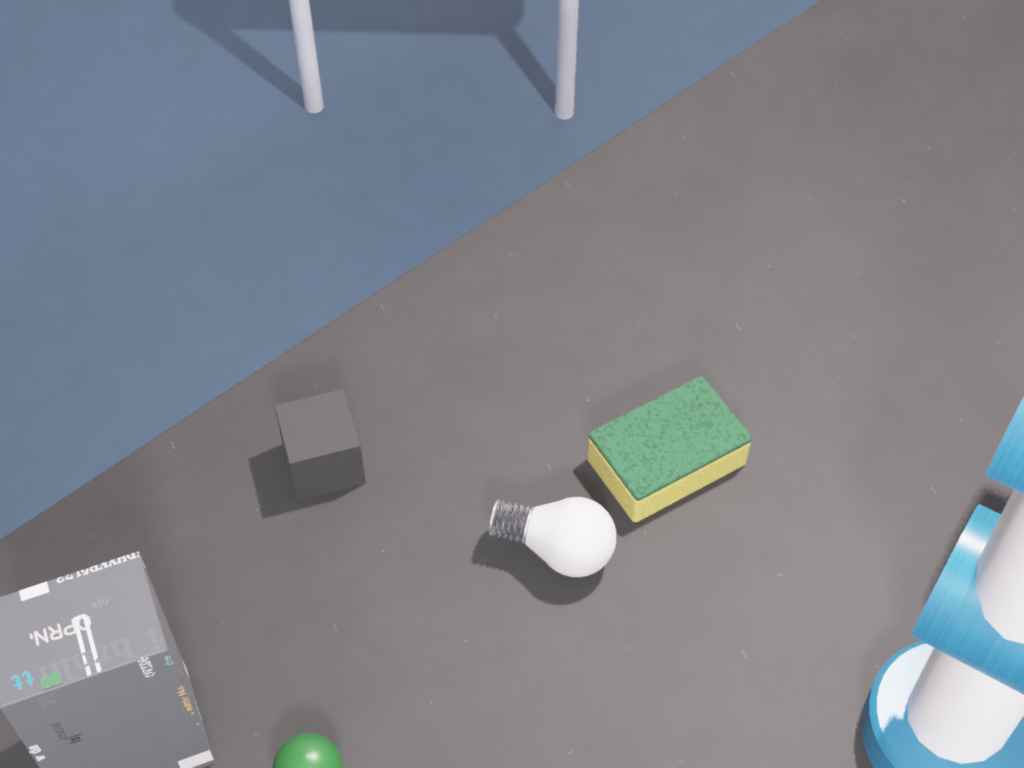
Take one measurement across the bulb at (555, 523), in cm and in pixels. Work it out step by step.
True size ~ 4.3 cm
Edge pixels: (539, 556), (568, 498)
Size in pixels = sqrt((568 - 539)**2 + (556 - 498)**2) = 65 px
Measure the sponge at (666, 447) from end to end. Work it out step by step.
True size ~ 10.1 cm
Edge pixels: (604, 481), (732, 413)
Size in pixels = sqrt((732 - 604)**2 + (481 - 413)**2) = 145 px
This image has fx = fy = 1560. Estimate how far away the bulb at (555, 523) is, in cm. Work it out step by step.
Distance from the camera = focal length * true size / size in pixels = 1560 * 4.3 / 65 = 103.2 cm
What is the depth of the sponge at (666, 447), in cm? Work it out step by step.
Distance from the camera = focal length * true size / size in pixels = 1560 * 10.1 / 145 = 108.7 cm
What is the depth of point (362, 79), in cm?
240.2
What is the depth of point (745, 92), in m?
1.31
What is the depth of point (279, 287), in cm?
216.8
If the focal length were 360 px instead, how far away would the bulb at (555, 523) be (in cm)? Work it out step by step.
Distance from the camera = focal length * true size / size in pixels = 360 * 4.3 / 65 = 23.8 cm
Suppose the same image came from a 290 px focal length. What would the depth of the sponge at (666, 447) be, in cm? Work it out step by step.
Distance from the camera = focal length * true size / size in pixels = 290 * 10.1 / 145 = 20.2 cm
